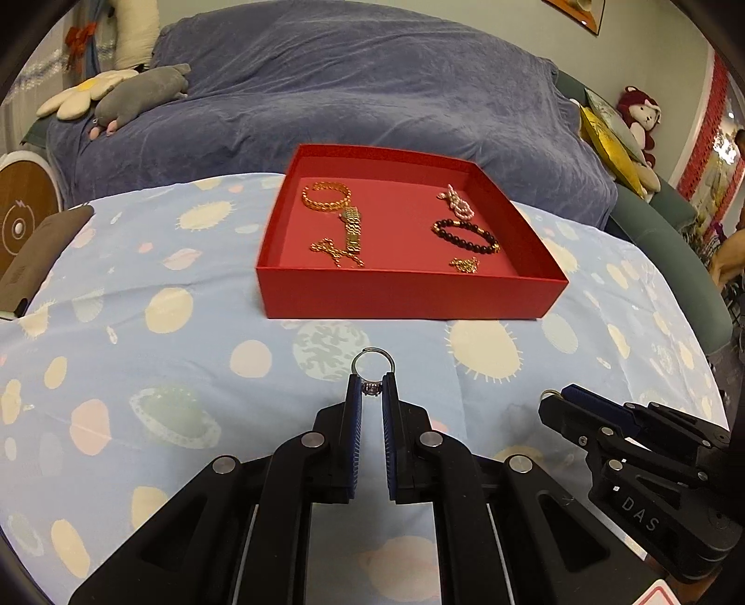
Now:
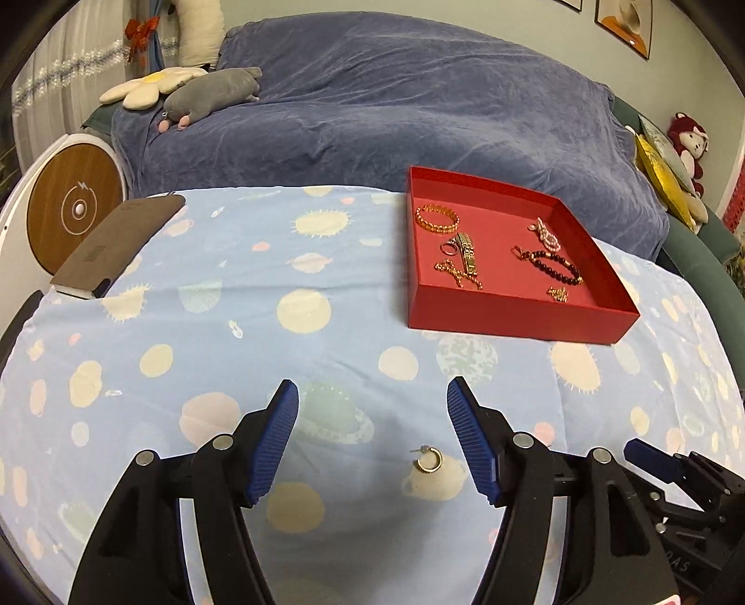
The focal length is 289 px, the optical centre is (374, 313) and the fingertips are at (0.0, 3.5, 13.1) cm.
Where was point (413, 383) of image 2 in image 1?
[264, 381]
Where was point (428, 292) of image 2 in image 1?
[283, 276]
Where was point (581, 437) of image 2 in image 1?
[489, 437]
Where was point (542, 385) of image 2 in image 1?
[434, 375]
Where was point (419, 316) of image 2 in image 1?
[271, 304]
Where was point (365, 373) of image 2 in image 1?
[215, 371]
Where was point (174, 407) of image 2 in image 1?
[66, 416]
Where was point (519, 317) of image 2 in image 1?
[410, 295]
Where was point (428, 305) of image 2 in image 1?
[284, 291]
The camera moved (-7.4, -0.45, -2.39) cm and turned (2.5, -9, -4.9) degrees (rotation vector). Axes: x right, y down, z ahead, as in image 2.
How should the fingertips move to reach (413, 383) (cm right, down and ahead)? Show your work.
Same point in image 1: (264, 381)
Lens distortion: too large to triangulate
Estimated depth: about 20.1 cm
Right of the camera: about 2.8 cm
Down from the camera: about 5.0 cm
Offset = (right, down, depth) - fingertips = (2.8, 5.0, 20.1) - (0.0, 3.5, 13.1) = (2.8, 1.5, 7.0) cm
If I closed now, would that point be between the fingertips? no
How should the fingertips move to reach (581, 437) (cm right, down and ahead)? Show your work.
Same point in image 1: (489, 437)
Lens distortion: too large to triangulate
Estimated depth: about 17.4 cm
Right of the camera: about 16.9 cm
Down from the camera: about 10.1 cm
Offset = (right, down, depth) - fingertips = (16.9, 10.1, 17.4) - (0.0, 3.5, 13.1) = (16.9, 6.6, 4.3) cm
If I closed now, would that point be between the fingertips? no
